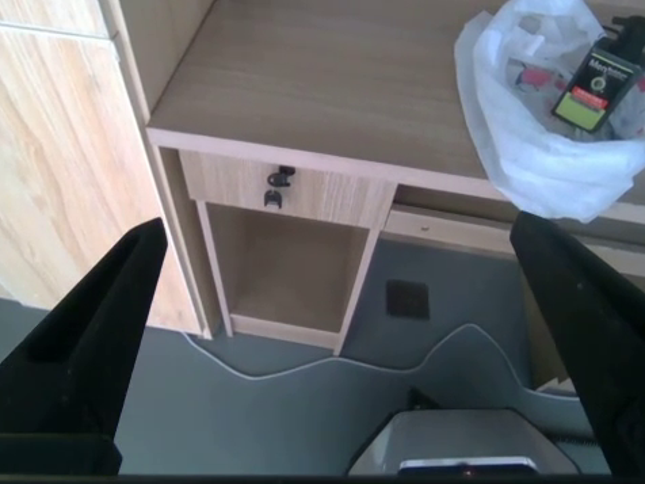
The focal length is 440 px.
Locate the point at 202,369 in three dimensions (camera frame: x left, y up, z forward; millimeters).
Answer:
(275, -293, 1007)

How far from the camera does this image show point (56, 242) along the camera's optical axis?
2.374 ft

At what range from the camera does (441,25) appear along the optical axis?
27.37 inches

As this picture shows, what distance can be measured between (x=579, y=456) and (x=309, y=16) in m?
1.028

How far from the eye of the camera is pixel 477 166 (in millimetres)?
520

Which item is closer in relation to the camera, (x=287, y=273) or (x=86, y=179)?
(x=86, y=179)

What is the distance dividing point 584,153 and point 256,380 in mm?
800

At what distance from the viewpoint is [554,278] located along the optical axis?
0.116m

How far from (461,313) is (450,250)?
202mm

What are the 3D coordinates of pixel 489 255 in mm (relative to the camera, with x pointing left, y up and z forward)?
(-465, -39, 1280)

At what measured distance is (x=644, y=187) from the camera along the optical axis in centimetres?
53.5

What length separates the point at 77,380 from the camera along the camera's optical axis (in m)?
0.079

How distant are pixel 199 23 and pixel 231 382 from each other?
2.388 feet

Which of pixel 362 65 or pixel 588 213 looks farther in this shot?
pixel 362 65

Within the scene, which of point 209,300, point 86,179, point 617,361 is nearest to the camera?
point 617,361

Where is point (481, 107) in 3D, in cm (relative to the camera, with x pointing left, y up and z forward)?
(-17.9, 15.1, 52.1)

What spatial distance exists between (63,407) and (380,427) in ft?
2.971

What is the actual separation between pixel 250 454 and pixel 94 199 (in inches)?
23.95

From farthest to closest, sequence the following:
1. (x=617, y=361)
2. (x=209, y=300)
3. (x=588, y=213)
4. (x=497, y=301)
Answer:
(x=497, y=301) → (x=209, y=300) → (x=588, y=213) → (x=617, y=361)

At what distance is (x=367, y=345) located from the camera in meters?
1.080

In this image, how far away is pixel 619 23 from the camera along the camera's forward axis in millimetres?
510

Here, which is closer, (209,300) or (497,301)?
(209,300)

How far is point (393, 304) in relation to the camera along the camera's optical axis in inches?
45.07
